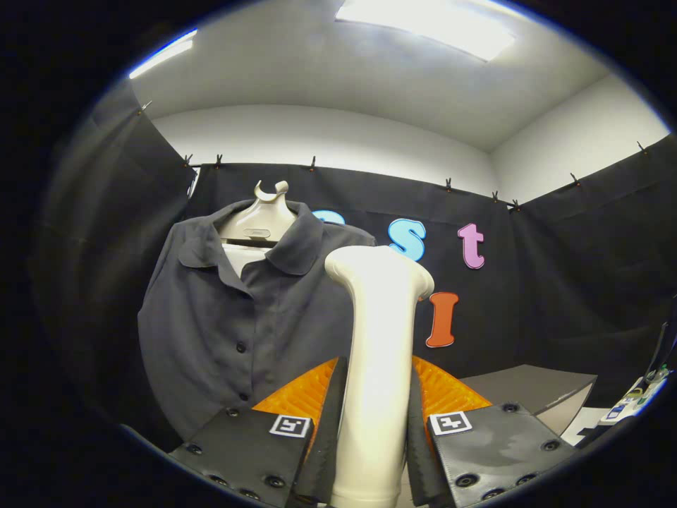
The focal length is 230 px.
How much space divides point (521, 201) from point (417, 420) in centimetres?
207.0

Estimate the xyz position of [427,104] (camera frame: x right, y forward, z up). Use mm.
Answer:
(825, 1788, 1804)

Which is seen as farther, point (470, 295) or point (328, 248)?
point (470, 295)

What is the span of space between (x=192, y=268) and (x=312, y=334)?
0.233 meters

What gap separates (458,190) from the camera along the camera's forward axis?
1355mm

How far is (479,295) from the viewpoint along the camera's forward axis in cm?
110.1

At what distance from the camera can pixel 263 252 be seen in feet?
1.184

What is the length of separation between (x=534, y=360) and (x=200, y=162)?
9.119ft

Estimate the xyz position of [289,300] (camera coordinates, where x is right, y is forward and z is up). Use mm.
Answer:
(-73, 328, -76)

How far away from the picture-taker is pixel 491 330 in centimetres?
104.1

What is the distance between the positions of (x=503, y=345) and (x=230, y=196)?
1912 mm

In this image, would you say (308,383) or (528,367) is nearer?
(308,383)

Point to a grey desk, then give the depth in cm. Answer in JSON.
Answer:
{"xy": [536, 388], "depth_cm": 31.9}

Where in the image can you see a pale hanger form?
(262, 219)

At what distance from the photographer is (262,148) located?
66.18 inches

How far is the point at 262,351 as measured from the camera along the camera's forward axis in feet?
0.959

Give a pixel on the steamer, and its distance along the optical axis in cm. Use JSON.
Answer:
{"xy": [377, 353], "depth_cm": 10.9}

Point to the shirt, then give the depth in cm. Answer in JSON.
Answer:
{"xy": [233, 317], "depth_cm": 30.9}

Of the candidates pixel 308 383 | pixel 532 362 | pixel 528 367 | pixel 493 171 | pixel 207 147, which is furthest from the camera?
pixel 493 171

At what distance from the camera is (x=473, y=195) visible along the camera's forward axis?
4.445 ft

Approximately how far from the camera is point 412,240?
3.844ft
